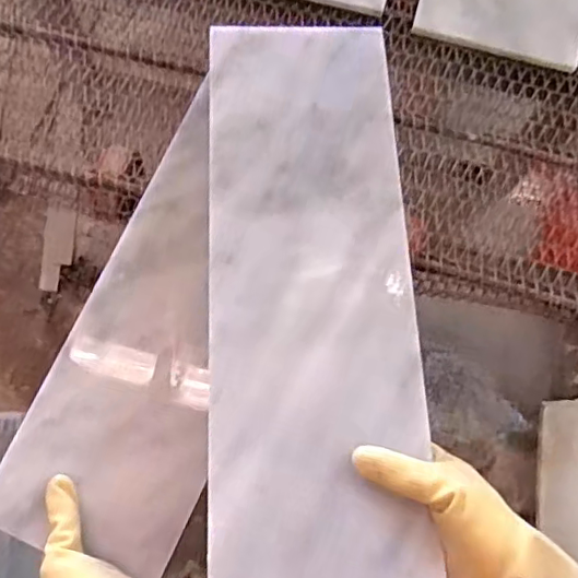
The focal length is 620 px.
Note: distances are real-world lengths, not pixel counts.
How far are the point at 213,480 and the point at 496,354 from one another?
1.147 metres

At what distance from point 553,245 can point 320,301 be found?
0.847 ft

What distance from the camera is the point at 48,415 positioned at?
49.2 centimetres

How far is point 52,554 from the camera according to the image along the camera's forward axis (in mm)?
445

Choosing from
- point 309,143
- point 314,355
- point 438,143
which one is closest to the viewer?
point 314,355

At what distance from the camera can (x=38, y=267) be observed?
1.346 m

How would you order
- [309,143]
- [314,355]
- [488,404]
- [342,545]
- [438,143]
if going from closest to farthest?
[342,545] < [314,355] < [309,143] < [438,143] < [488,404]

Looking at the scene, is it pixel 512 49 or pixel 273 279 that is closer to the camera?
pixel 273 279

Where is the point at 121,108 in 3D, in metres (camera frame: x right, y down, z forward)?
(-0.157, -0.168, 0.577)

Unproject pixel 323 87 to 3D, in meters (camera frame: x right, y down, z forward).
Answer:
(0.030, -0.175, 0.552)

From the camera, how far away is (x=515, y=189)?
0.601 metres

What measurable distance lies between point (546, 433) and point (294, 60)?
0.887 meters

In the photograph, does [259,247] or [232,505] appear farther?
[259,247]

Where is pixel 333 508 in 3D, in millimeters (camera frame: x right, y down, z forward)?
(30, 147, 414)

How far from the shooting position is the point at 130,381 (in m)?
0.507

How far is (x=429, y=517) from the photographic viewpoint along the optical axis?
417mm

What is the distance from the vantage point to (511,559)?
0.395 metres

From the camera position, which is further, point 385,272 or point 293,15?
point 293,15

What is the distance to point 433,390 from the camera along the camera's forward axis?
139.7 centimetres

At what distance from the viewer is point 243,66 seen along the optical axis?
0.551 m

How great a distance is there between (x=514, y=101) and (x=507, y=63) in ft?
0.127

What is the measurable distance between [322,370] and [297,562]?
131 mm

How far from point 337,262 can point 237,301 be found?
84 mm
